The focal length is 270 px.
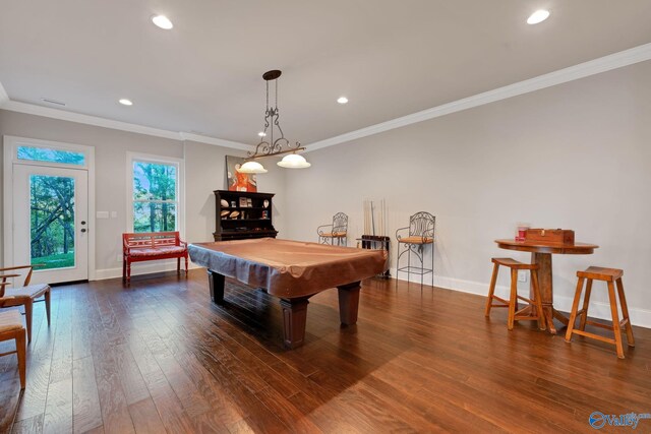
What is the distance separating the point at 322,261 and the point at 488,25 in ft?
8.37

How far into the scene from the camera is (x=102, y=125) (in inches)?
192

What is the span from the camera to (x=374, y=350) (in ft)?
7.75

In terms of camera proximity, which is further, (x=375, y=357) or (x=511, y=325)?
(x=511, y=325)

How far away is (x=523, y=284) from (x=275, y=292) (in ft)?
11.0

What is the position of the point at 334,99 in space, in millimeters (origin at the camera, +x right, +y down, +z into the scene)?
(127, -1730, 4008)

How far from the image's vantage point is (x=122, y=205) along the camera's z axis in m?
5.10

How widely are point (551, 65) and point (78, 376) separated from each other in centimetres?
533

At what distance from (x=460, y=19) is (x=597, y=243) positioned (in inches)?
111

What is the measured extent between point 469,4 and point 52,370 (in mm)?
4283

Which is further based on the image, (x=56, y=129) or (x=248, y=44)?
(x=56, y=129)

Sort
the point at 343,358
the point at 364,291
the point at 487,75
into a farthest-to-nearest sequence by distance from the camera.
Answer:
the point at 364,291 > the point at 487,75 > the point at 343,358

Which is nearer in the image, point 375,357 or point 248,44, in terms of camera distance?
point 375,357

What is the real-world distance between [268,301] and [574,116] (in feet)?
14.5

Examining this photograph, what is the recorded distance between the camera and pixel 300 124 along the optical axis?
5129mm

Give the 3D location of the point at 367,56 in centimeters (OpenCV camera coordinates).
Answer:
(45, -171, 292)

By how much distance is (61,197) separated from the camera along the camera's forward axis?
4547 millimetres

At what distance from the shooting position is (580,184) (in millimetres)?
3170

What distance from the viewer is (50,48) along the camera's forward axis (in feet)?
9.03

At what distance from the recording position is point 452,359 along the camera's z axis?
2213 millimetres

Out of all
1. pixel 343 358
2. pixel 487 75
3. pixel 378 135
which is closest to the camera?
pixel 343 358

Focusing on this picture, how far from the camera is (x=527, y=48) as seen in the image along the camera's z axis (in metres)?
2.76

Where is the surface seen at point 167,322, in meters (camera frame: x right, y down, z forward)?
(-1.70, 1.14, 2.94)
